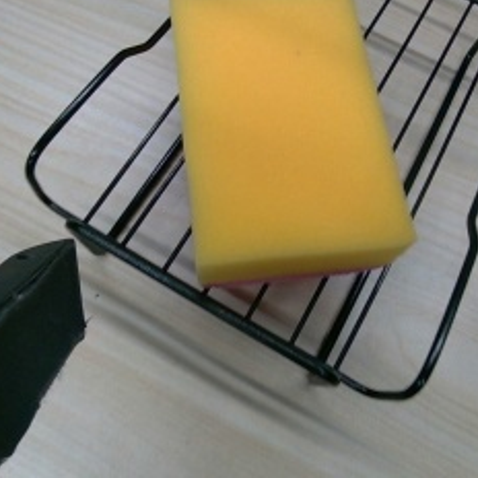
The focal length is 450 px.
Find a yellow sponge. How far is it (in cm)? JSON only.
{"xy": [301, 215], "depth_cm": 14.0}
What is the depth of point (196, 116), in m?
0.151
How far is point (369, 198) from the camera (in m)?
0.143
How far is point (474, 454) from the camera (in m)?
0.179
